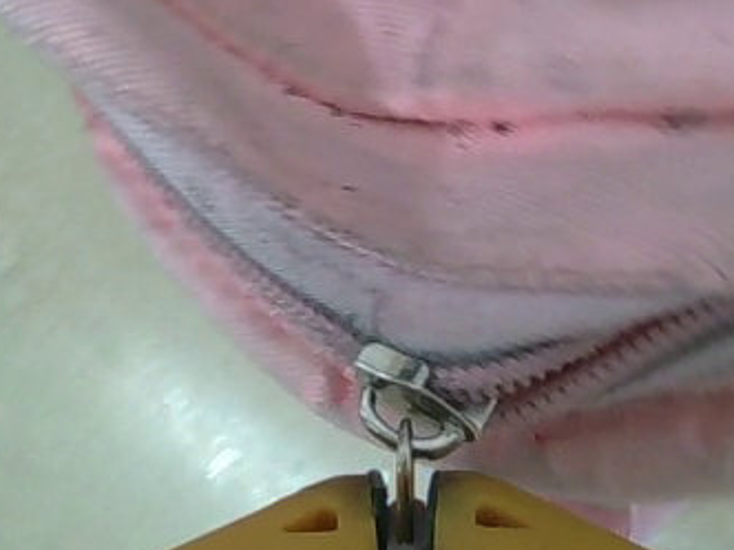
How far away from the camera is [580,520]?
0.262 feet

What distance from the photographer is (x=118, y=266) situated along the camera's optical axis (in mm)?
200

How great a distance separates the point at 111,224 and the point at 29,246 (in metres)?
0.02

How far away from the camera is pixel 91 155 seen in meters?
0.20

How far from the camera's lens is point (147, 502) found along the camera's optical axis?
0.20 meters

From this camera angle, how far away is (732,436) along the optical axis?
0.15 metres

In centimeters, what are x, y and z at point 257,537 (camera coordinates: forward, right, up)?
(7.9, -1.0, -2.3)

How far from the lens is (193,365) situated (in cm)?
19.5

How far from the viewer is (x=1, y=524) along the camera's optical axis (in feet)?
0.70

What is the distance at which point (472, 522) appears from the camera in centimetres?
8.1

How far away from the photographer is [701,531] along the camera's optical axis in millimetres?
161

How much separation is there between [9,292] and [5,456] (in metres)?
0.04

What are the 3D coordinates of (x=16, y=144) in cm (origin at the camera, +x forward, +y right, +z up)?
(20.9, -8.4, 3.1)

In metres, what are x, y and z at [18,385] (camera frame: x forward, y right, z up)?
(0.211, -0.082, -0.026)
